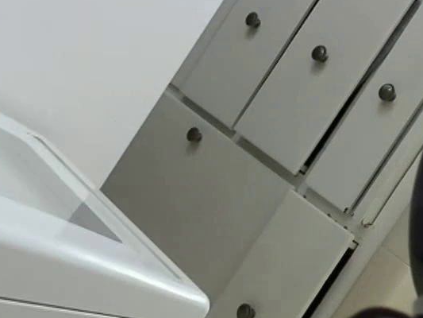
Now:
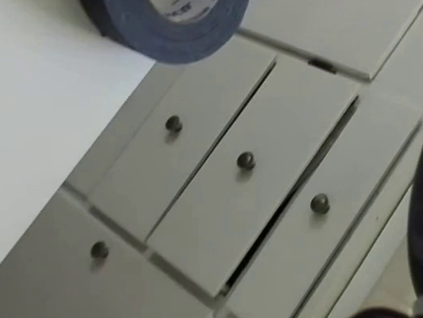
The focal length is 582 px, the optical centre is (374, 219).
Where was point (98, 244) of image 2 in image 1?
[193, 130]
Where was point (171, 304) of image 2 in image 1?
[257, 181]
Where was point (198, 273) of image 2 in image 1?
[280, 154]
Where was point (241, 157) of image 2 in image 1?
[315, 50]
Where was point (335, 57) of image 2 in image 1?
out of view
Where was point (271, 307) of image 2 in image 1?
[344, 183]
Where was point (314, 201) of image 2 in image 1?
[382, 90]
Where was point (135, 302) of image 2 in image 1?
[227, 179]
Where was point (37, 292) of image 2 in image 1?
[144, 171]
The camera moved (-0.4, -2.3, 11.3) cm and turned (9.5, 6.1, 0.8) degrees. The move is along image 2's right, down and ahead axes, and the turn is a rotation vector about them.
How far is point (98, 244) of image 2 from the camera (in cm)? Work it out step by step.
Same point in image 1: (193, 130)
Lens distortion: small
Corrected for the turn = (193, 130) rotated by (-9.5, -6.1, -0.8) degrees = (124, 229)
Parallax in x = 124 - 98 = 26 px
Pixels from centre = 124 - 374 = -250 px
Depth = (focal length * move right - pixels from centre * move ahead) / parallax = (582 * (-0.4) - (-250) * 11.3) / 26 = (-232.8 - (-2825)) / 26 = 2592.2 / 26 = 99.7 cm
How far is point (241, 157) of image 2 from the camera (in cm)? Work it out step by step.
Same point in image 1: (315, 50)
Lens distortion: small
Corrected for the turn = (315, 50) rotated by (-9.5, -6.1, -0.8) degrees = (253, 150)
Parallax in x = 253 - 241 = 12 px
Pixels from centre = 253 - 374 = -121 px
Depth = (focal length * move right - pixels from centre * move ahead) / parallax = (582 * (-0.4) - (-121) * 11.3) / 12 = (-232.8 - (-1367.3)) / 12 = 1134.5 / 12 = 94.5 cm
